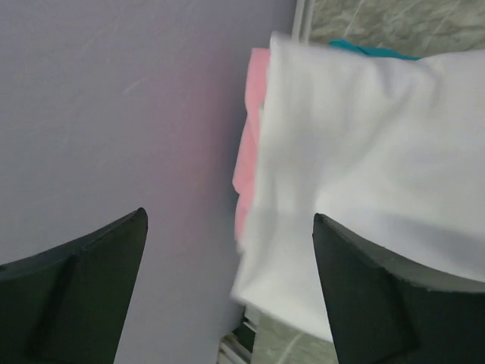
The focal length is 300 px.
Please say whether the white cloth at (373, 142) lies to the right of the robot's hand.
yes
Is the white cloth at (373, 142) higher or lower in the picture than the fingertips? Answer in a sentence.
In the picture, the white cloth at (373, 142) appears higher than the fingertips.
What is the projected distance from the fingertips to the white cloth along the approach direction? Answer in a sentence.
The remaining forward travel before the fingers are even with the white cloth is 7.9 cm.
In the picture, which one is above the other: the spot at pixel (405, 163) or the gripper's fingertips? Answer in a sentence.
The spot at pixel (405, 163) appears above the gripper's fingertips in the picture.
